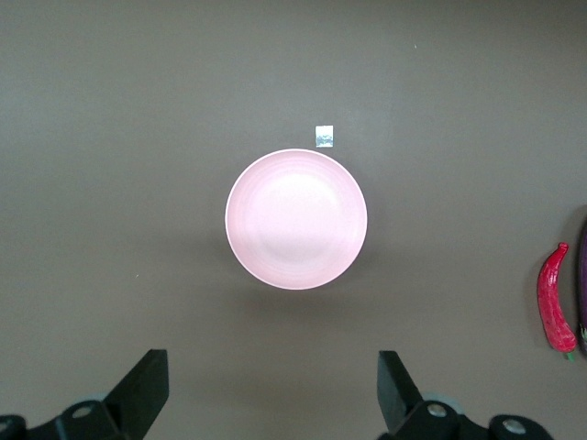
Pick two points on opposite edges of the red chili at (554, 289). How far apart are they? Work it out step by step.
Actual size ≈ 14.4 cm
Opposite edges: (551, 254), (560, 351)
Size in pixels = sqrt((560 - 551)^2 + (351 - 254)^2) = 97 px
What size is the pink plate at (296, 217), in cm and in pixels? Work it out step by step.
Actual size ≈ 19.8 cm
Opposite edges: (225, 219), (366, 219)
Size in pixels = 366 - 225 = 141 px
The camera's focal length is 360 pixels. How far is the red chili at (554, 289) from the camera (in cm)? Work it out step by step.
Distance from the camera = focal length * actual size / size in pixels = 360 * 14.4 / 97 = 53.4 cm
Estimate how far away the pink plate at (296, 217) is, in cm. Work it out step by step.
Distance from the camera = focal length * actual size / size in pixels = 360 * 19.8 / 141 = 50.6 cm
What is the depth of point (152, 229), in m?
0.530
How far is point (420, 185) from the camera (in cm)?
50.6
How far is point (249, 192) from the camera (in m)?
0.507
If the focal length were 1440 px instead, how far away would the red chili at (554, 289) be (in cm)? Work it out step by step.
Distance from the camera = focal length * actual size / size in pixels = 1440 * 14.4 / 97 = 213.8 cm
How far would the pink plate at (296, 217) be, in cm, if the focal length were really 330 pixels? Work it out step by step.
Distance from the camera = focal length * actual size / size in pixels = 330 * 19.8 / 141 = 46.3 cm
